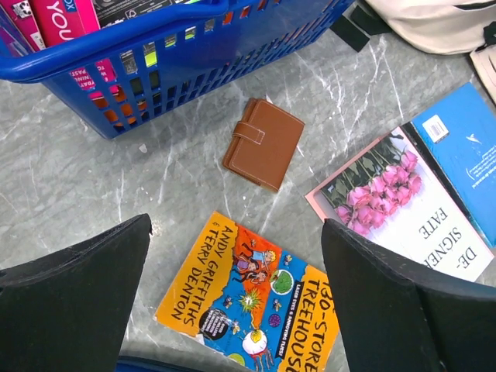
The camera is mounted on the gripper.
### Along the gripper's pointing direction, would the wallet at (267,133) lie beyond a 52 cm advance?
no

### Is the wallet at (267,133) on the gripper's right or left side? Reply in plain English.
In the photo, the wallet at (267,133) is found to the right of the gripper.

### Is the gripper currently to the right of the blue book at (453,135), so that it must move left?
no

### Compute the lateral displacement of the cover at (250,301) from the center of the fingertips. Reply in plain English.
To line the gripper up with the cover at (250,301), it needs to move 1.0 cm right.

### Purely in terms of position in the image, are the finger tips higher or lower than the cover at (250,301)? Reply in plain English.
In the image, the finger tips appear higher than the cover at (250,301).

